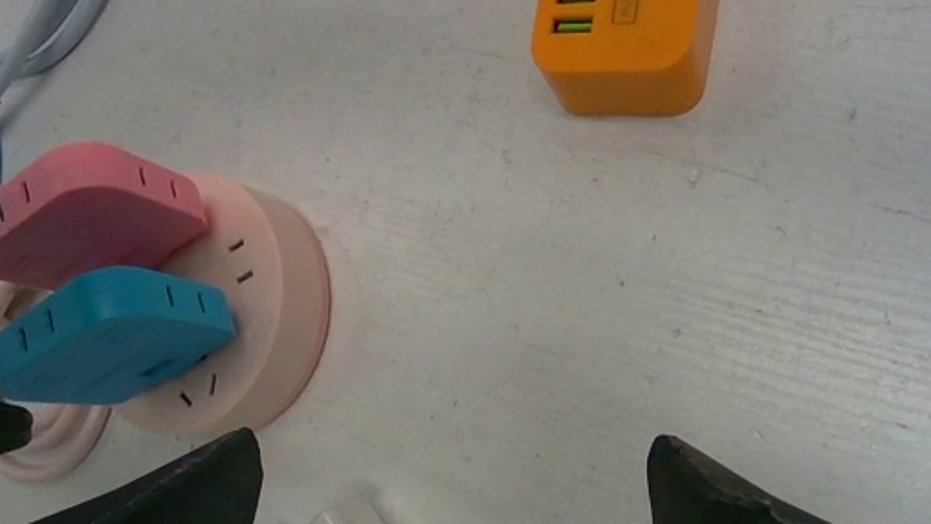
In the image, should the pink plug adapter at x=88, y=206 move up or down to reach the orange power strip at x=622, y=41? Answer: up
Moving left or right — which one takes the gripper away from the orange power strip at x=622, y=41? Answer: left
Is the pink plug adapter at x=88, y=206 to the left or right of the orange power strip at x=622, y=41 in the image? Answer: left
